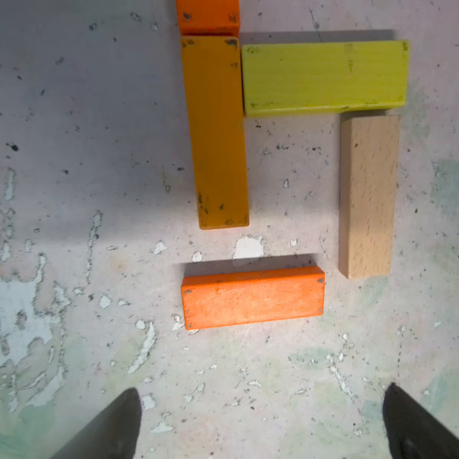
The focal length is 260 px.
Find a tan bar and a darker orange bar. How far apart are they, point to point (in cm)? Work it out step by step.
Tan bar: at (367, 194), depth ≈ 15.2 cm
Darker orange bar: at (218, 131), depth ≈ 13.2 cm
Gap in the image plane ≈ 8.9 cm
Depth gap = 15.2 - 13.2 = 2.0 cm
Straight-line distance = √(gap in the image plane² + depth gap²) = √(8.9² + 2.0²) = 9.1 cm
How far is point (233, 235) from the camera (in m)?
0.16
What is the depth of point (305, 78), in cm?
13.3
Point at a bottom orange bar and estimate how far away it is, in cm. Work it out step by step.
Pixel: (253, 297)
Opposite edges: (182, 304), (324, 291)
Size in the image = √((324 - 182)² + (304 - 291)²) = 143 px
Real size ≈ 8.8 cm
Depth = focal length · real size / size in the image = 260 · 8.8 / 143 = 16.0 cm
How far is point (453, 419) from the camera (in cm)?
23.2
